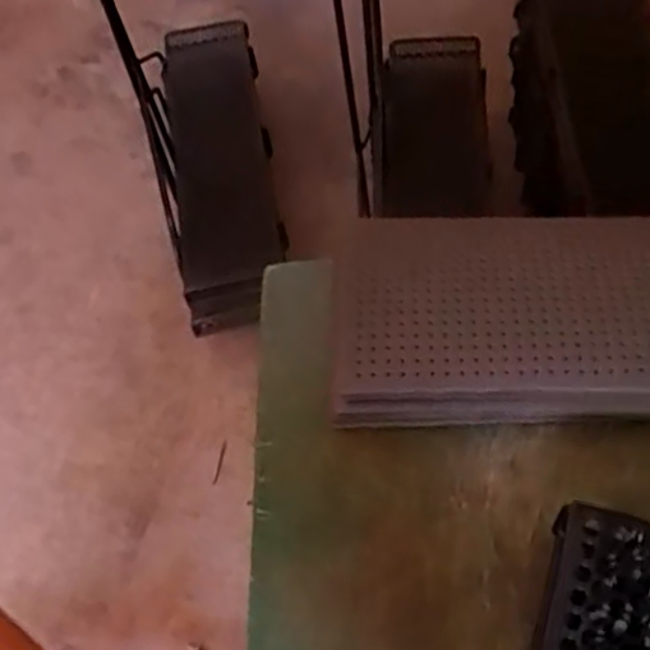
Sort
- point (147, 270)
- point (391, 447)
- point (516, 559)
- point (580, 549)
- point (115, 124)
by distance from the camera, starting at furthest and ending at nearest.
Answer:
1. point (115, 124)
2. point (147, 270)
3. point (391, 447)
4. point (516, 559)
5. point (580, 549)

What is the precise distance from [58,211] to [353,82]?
0.58m

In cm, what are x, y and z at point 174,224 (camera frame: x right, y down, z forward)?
(-21.0, -14.0, 118.6)

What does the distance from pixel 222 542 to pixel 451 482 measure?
650 mm

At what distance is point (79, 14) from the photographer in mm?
1660

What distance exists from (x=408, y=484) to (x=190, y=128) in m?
0.97

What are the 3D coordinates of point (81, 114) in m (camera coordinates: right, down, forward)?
(-0.426, -0.367, 1.506)

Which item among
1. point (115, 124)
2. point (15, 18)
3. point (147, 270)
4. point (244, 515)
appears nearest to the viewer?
point (244, 515)

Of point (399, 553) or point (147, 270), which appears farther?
point (147, 270)

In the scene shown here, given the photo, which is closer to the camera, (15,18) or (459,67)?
(459,67)

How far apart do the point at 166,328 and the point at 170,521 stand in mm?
304

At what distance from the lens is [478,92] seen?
1.29 metres

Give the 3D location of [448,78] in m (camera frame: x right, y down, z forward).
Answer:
(0.195, -0.386, 1.317)

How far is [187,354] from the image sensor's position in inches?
48.19

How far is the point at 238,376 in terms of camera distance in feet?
3.86

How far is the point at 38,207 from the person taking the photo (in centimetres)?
138.5

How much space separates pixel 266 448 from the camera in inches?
19.39

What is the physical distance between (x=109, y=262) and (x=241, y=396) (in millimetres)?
344

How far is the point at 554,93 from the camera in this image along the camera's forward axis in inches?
40.82

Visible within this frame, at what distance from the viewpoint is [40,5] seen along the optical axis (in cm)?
168.6

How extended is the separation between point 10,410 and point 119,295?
0.24 m

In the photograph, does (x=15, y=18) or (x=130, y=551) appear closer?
(x=130, y=551)

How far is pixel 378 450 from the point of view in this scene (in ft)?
1.61
